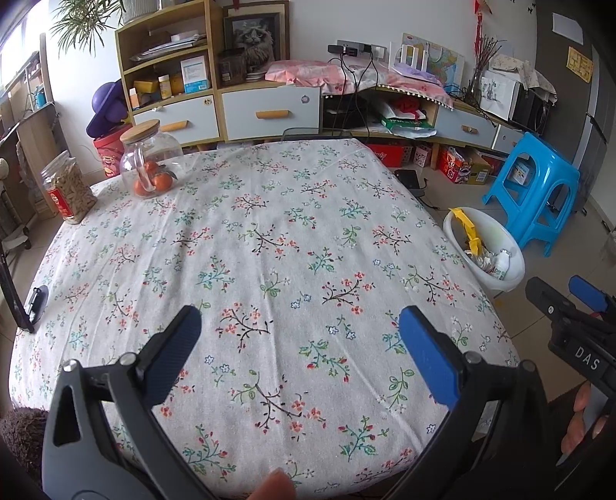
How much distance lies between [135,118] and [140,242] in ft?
2.51

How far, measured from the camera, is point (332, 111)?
82.3cm

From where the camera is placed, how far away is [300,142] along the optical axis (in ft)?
1.67

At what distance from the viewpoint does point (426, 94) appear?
2.501 ft

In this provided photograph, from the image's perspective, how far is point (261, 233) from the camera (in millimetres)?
312

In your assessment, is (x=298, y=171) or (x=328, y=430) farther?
(x=298, y=171)

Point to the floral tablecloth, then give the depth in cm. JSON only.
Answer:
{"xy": [270, 249], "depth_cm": 29.3}

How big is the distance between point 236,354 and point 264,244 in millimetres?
145

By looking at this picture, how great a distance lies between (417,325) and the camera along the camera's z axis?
0.291 feet

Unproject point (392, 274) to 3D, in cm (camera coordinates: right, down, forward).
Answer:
(11.1, 3.8, 26.3)

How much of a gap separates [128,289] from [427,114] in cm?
123.6

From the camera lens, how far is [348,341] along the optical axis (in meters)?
0.21

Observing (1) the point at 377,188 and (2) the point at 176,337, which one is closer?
(2) the point at 176,337

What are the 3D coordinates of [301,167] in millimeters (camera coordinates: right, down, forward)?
(4, -141, 433)

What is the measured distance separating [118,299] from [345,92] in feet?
3.01

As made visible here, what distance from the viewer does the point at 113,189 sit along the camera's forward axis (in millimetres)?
414

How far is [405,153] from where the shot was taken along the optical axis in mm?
1068

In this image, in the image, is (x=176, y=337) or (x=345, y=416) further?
(x=345, y=416)
